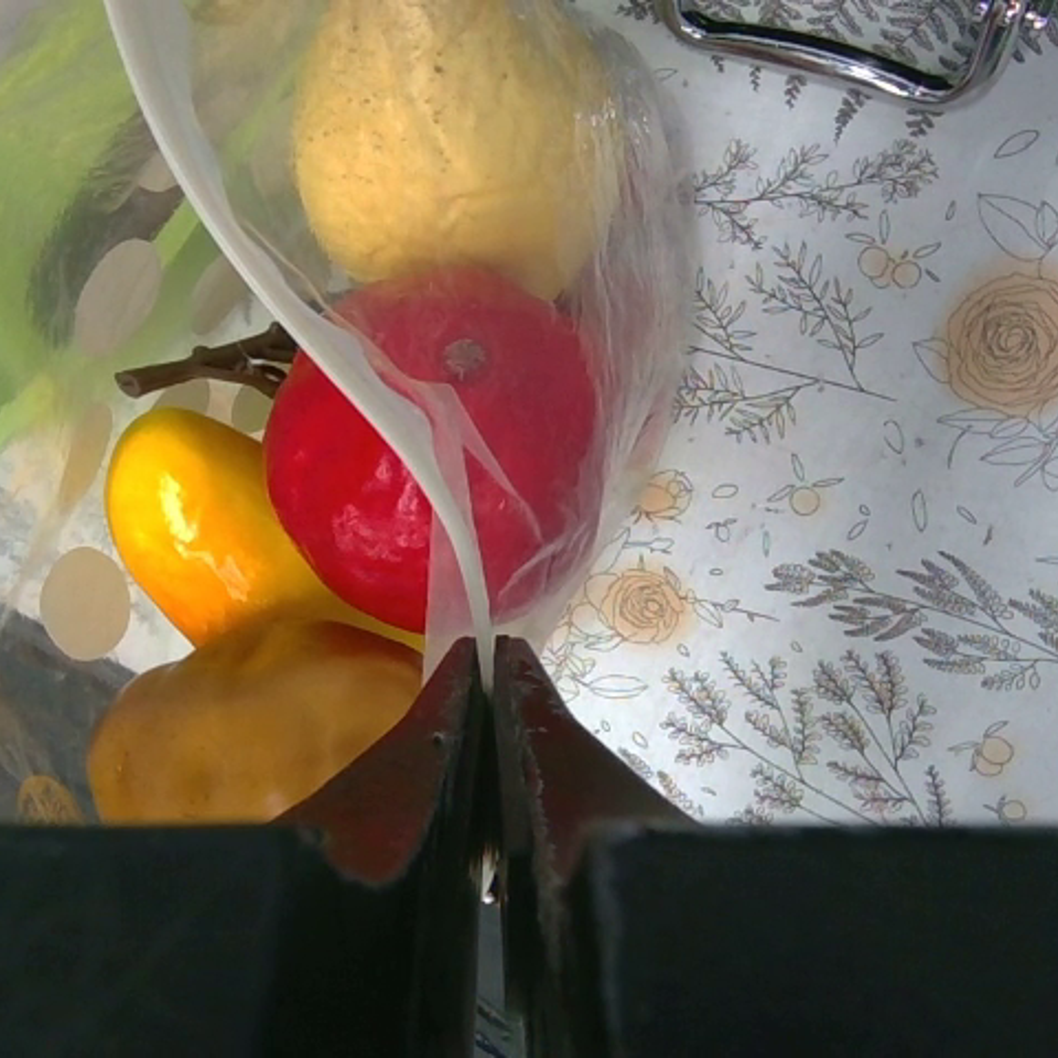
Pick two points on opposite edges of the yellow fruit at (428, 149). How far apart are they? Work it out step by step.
Real size ≈ 6.7 cm
Opposite edges: (294, 149), (616, 149)
Size in the image = 616 − 294 = 322 px
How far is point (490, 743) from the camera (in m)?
0.100
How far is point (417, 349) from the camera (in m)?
0.164
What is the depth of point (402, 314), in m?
0.172
